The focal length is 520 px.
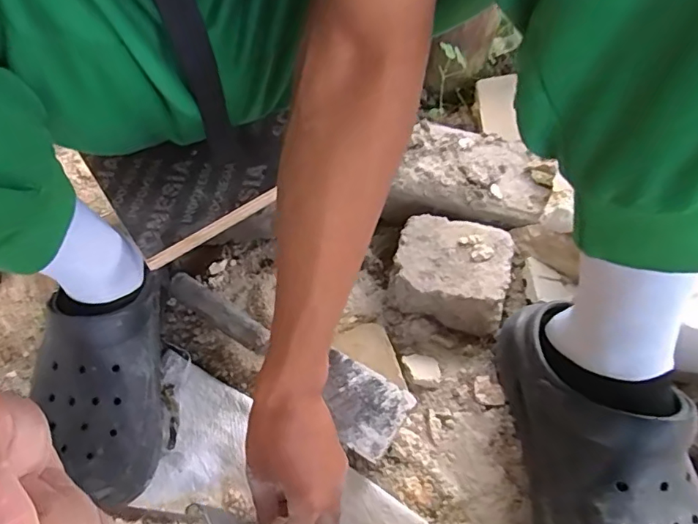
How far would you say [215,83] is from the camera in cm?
38.8

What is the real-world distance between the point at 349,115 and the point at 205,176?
0.223m

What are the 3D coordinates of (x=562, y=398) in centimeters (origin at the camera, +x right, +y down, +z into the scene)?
(15.4, 10.1, 39.8)

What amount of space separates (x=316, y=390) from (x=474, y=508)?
0.567 ft

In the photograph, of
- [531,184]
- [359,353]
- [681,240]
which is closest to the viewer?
[681,240]

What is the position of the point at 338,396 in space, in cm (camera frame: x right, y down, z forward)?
(-1.2, 12.3, 46.7)

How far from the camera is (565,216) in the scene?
1.680 feet

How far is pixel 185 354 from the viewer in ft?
1.654

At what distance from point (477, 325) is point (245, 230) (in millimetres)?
265

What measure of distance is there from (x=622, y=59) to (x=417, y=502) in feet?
1.146

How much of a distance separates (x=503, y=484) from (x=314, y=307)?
236 millimetres

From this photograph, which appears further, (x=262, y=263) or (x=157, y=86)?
(x=262, y=263)

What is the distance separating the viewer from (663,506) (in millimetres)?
366

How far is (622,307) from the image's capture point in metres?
0.361

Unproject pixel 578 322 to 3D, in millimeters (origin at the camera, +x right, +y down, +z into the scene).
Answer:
(162, 45, 394)

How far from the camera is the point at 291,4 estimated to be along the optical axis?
348mm

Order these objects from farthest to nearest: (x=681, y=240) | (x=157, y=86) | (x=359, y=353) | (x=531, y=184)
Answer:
(x=531, y=184) → (x=359, y=353) → (x=157, y=86) → (x=681, y=240)

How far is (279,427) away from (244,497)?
12.0 cm

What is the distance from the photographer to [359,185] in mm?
306

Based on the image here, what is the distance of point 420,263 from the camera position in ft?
1.699

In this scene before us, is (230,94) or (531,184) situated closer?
(230,94)

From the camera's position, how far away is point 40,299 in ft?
1.770

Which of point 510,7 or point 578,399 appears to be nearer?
point 510,7
